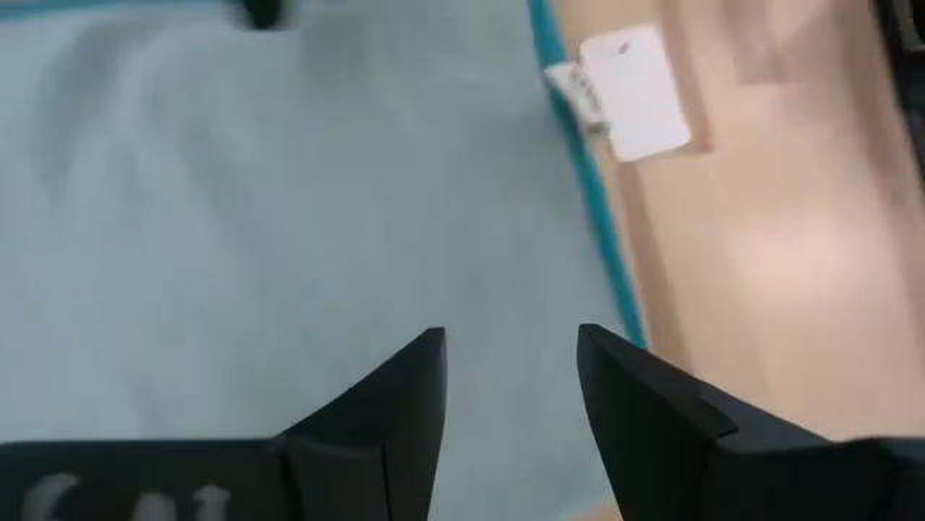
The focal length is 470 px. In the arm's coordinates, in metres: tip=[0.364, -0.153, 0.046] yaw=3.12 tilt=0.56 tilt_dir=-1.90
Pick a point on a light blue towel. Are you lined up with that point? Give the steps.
Light blue towel: pixel (291, 194)
Going straight down, the gripper lands at: (470, 349)
Error right in the picture ~ -0.060 m
Error up in the picture ~ 0.049 m
Picture right, in the arm's axes = (cos(yaw), sin(yaw)) = (cos(3.12), sin(3.12)) = (-1.000, 0.022)
Picture up, in the arm's axes = (-sin(yaw), cos(yaw)) = (-0.022, -1.000)
Move = error right * picture right + error up * picture up = -0.060 * (-1.000, 0.022) + 0.049 * (-0.022, -1.000) = (0.059, -0.050) m
Target = tip + move = (0.364, -0.153) + (0.059, -0.050) = (0.423, -0.203) m
Length of the move = sqrt(0.059**2 + (-0.050)**2) = 0.077 m
Lined up (within 0.02 m)? 0.077 >= 0.02, so no
